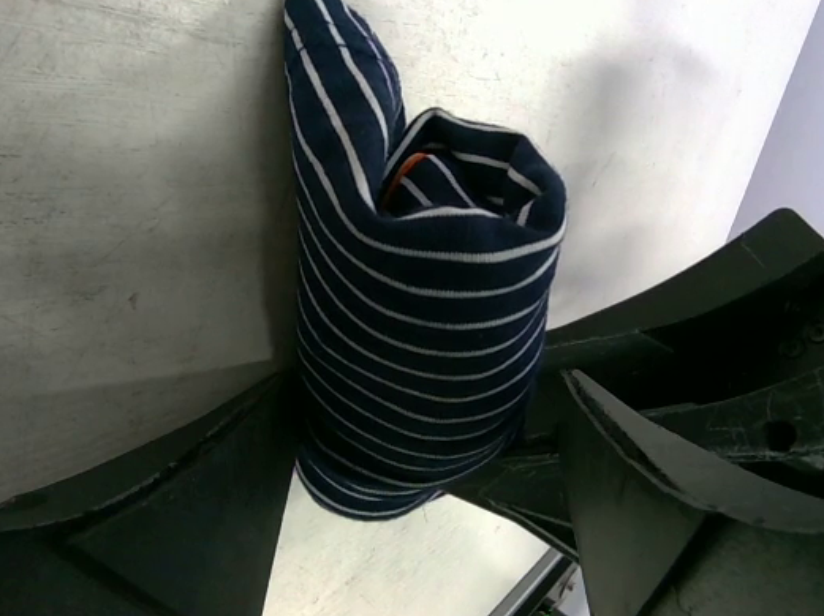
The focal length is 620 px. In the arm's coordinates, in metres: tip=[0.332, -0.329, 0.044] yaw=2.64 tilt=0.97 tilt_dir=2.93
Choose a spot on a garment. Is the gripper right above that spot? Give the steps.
Garment: at (432, 215)
Spot straight below the gripper: (428, 380)
Error right in the picture: about -0.016 m
Error up in the picture: about 0.056 m
Picture right, in the arm's axes = (cos(yaw), sin(yaw)) = (cos(2.64), sin(2.64)) = (-0.877, 0.481)
Picture up, in the arm's axes = (-sin(yaw), cos(yaw)) = (-0.481, -0.877)
Move = error right * picture right + error up * picture up = -0.016 * (-0.877, 0.481) + 0.056 * (-0.481, -0.877) = (-0.013, -0.057) m
Target = tip + move = (0.332, -0.329) + (-0.013, -0.057) = (0.319, -0.386) m
Length of the move = sqrt((-0.013)^2 + (-0.057)^2) = 0.058 m
Lined up (within 0.02 m)? 0.058 >= 0.02, so no
